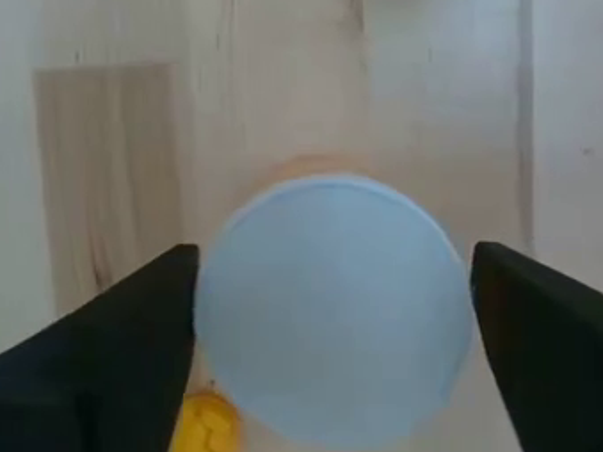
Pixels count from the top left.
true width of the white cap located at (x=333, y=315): 46 mm.
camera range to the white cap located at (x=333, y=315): 97 mm.
